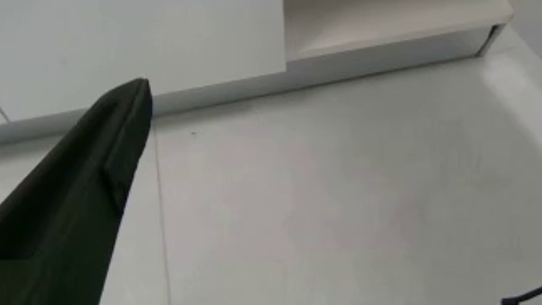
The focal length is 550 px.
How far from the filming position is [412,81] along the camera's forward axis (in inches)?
35.77

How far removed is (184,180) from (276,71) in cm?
21.2

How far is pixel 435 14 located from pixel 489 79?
6.70 inches

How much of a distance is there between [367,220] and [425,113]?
220 mm

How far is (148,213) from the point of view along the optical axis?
0.80 metres

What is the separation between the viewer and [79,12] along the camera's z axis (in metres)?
0.64

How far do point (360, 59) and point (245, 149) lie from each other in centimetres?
23.8

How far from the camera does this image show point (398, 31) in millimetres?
804

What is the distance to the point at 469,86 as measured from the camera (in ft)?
2.94

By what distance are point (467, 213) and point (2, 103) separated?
65.1 centimetres

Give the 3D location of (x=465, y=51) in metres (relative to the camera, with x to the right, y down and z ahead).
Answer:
(0.341, -0.177, 0.921)

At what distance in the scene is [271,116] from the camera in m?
0.88

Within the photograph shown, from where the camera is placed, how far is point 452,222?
761 millimetres

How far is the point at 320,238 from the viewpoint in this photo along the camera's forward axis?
760 mm

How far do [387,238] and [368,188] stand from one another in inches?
3.26

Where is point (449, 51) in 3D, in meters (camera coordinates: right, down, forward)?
(0.308, -0.174, 0.912)

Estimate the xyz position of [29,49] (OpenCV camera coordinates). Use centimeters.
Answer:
(-28.7, -12.4, 67.3)

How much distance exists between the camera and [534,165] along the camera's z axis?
31.61 inches
